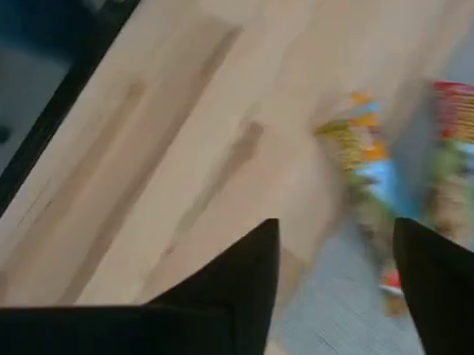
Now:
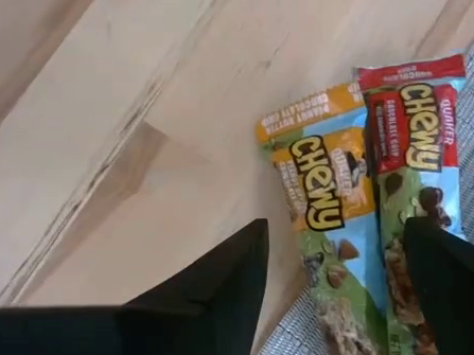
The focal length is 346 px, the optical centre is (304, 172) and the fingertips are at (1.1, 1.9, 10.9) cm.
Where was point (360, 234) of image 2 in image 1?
[381, 170]
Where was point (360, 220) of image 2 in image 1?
[380, 163]
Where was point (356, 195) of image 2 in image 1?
[376, 150]
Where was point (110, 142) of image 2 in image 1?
[235, 133]
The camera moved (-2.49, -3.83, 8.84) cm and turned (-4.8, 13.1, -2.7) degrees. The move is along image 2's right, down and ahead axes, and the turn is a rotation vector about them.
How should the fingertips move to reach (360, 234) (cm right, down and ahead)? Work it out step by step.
Match in image 1: (381, 170)
Lens distortion: small
Corrected for the turn = (381, 170) rotated by (4.8, -13.1, 2.7) degrees = (301, 143)
Disparity in y = 143 - 234 = -91 px
Pixels from centre = 143 - 172 = -29 px
Depth = (focal length * move down - pixels from centre * move ahead) / disparity = (346 * (-3.83) - (-29) * 8.84) / (-91) = (-1325.18 - (-256.36)) / (-91) = -1068.82 / (-91) = 11.7 cm
Right of the camera = (x - centre x) * depth / focal length = (360 - 304) * 11.7 / 346 = 1.9 cm
Down from the camera = (y - centre y) * depth / focal length = (234 - 172) * 11.7 / 346 = 2.1 cm
From the fingertips = (right, down, depth) - fingertips = (1.9, 2.1, 11.7) - (1.1, 1.9, 10.9) = (0.8, 0.2, 0.8) cm
Between the fingers? maybe
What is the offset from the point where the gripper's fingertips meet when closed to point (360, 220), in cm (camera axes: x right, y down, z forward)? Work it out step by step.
Match in image 1: (380, 163)
Lens distortion: small
Corrected for the turn = (380, 163) rotated by (4.8, -13.1, 2.7) degrees = (301, 136)
Disparity in y = 136 - 220 = -84 px
Pixels from centre = 136 - 172 = -36 px
Depth = (focal length * move down - pixels from centre * move ahead) / disparity = (346 * (-3.83) - (-36) * 8.84) / (-84) = (-1325.18 - (-318.24)) / (-84) = -1006.94 / (-84) = 12.0 cm
Right of the camera = (x - centre x) * depth / focal length = (360 - 304) * 12.0 / 346 = 1.9 cm
Down from the camera = (y - centre y) * depth / focal length = (220 - 172) * 12.0 / 346 = 1.7 cm
From the fingertips = (right, down, depth) - fingertips = (1.9, 1.7, 12.0) - (1.1, 1.9, 10.9) = (0.8, -0.2, 1.1) cm
Between the fingers? maybe
